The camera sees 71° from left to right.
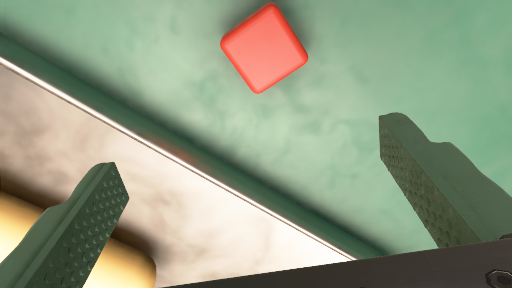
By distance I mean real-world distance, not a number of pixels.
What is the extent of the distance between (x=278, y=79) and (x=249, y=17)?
0.159 feet

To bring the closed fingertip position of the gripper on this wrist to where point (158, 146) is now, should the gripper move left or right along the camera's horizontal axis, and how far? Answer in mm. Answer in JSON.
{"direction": "left", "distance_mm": 73}

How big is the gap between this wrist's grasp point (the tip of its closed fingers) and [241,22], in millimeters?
145

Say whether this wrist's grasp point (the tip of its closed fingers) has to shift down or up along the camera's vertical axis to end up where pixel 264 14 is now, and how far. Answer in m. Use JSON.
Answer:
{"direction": "up", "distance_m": 0.095}

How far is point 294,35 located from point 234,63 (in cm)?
4.7

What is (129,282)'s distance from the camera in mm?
320

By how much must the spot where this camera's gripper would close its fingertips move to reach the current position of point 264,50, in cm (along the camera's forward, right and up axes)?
(10.3, 1.0, 7.3)

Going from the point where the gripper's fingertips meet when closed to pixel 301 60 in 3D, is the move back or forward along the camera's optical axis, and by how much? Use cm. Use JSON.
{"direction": "forward", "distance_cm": 10.6}

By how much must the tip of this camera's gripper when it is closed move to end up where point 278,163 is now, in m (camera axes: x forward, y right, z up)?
(0.177, 0.024, -0.011)

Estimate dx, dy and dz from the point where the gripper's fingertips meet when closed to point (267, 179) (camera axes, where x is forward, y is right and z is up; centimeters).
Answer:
(18.5, 1.5, -2.7)

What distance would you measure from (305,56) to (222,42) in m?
0.060

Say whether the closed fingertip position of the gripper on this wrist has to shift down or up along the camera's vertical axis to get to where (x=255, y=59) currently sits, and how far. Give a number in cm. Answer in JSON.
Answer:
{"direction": "up", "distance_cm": 6.7}

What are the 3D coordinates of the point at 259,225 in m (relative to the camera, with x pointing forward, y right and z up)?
(0.351, 0.003, -0.080)

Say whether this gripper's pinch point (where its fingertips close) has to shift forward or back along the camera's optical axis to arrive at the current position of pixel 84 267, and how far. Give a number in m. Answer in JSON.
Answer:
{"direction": "back", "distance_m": 0.034}

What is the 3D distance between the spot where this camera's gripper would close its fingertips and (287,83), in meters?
0.156

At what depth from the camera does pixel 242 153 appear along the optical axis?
0.325 meters

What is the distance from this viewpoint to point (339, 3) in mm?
268

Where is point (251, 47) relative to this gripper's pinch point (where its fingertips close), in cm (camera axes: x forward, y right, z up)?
(10.2, 0.1, 7.5)

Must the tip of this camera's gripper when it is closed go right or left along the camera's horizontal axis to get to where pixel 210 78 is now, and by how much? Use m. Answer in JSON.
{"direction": "left", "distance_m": 0.033}

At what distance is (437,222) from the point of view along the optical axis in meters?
0.101
